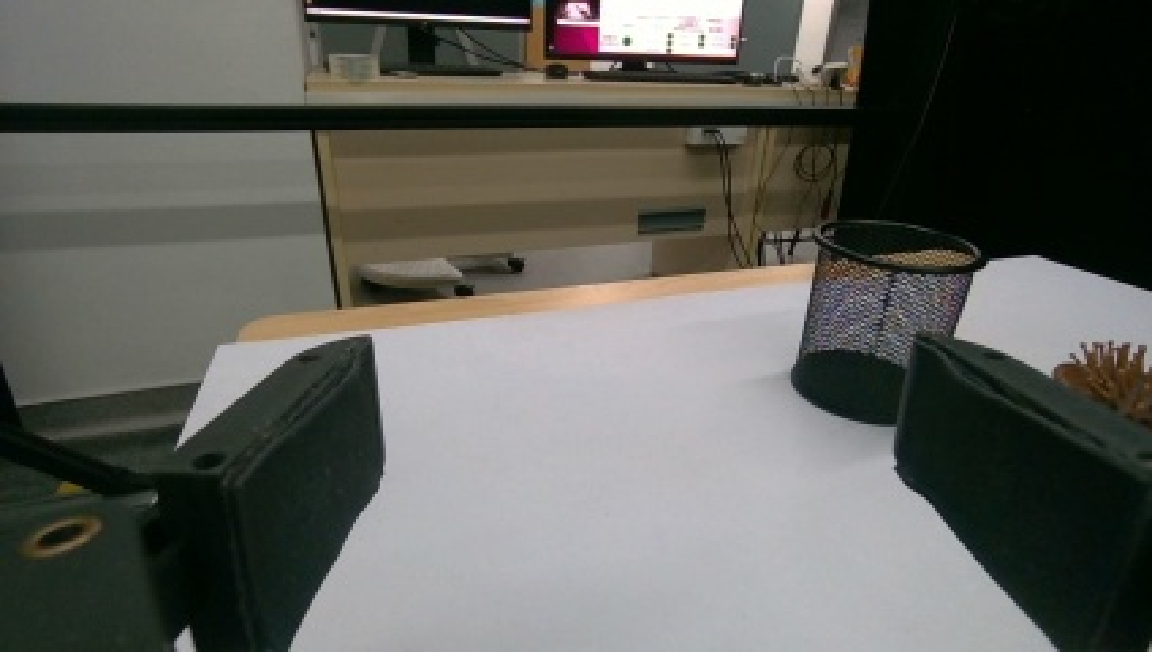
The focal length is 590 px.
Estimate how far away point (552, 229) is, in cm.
157.2
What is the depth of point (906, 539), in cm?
25.4
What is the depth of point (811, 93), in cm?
162.6
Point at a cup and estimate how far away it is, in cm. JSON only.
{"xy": [897, 267], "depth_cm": 29.7}
